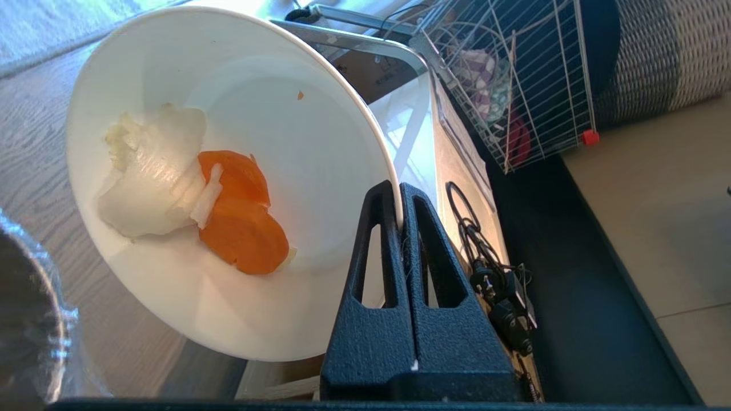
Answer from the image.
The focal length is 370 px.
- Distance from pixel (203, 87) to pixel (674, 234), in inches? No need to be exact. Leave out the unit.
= 35
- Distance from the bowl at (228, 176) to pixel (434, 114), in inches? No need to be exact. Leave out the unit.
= 25
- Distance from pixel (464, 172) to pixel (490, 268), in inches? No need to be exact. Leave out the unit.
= 11
